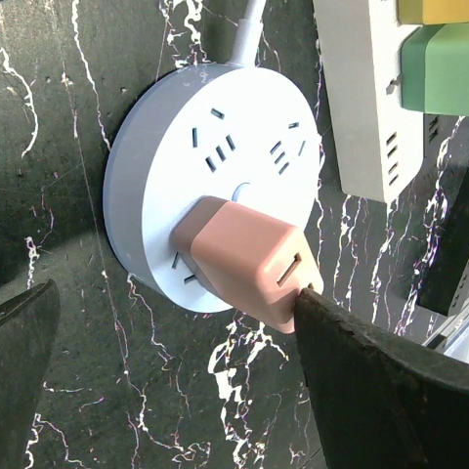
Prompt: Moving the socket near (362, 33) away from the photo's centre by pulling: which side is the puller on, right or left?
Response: Right

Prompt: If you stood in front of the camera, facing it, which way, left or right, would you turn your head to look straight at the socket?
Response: Left

